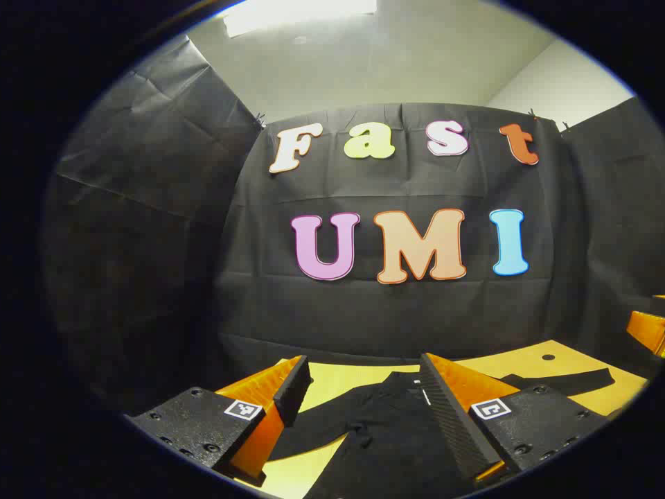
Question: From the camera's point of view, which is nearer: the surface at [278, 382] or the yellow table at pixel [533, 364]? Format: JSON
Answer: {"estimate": "surface at [278, 382]"}

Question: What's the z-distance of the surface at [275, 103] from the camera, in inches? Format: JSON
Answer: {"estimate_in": 43.9}

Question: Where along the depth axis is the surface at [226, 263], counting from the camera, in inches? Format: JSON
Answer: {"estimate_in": 38.4}

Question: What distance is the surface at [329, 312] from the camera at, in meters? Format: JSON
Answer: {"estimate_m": 0.833}

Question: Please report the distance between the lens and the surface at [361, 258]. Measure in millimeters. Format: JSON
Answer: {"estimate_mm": 810}

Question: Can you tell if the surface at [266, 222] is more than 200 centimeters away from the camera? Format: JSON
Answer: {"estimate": false}

